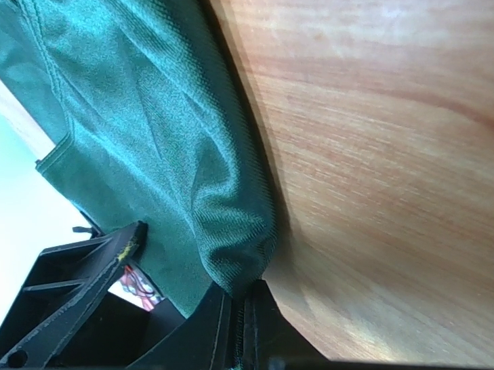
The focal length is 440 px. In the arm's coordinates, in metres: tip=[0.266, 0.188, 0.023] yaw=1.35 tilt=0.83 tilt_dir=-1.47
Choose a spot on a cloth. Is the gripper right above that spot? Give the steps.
Cloth: pixel (103, 56)
Where the gripper would land: (265, 255)
Gap right in the picture ≈ -0.067 m
Gap up in the picture ≈ 0.048 m
Picture right, in the arm's axes = (cos(yaw), sin(yaw)) = (cos(1.35), sin(1.35)) = (0.219, 0.976)
Picture up, in the arm's axes = (-sin(yaw), cos(yaw)) = (-0.976, 0.219)
Move = gap right · picture right + gap up · picture up = -0.067 · (0.219, 0.976) + 0.048 · (-0.976, 0.219) = (-0.062, -0.055) m
Goal = tip + move = (0.266, 0.188) + (-0.062, -0.055) = (0.204, 0.133) m
Distance to move = √((-0.062)² + (-0.055)²) = 0.083 m
Lined up (within 0.02 m)? 0.083 ≥ 0.02, so no
